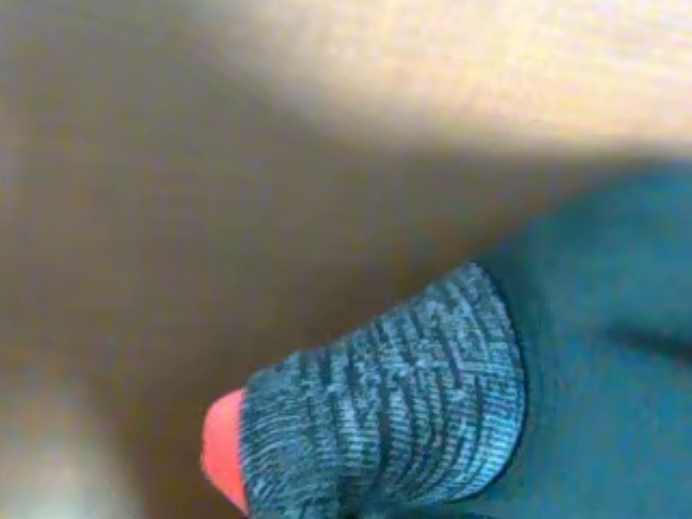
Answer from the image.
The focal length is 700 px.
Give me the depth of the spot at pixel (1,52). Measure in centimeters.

13.7cm

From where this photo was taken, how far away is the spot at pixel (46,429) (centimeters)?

13.1cm

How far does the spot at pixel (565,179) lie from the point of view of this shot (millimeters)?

198mm

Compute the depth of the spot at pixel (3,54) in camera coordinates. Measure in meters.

0.137m

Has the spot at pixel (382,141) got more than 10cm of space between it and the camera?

Yes

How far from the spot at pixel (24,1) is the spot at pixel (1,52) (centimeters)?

1.2cm

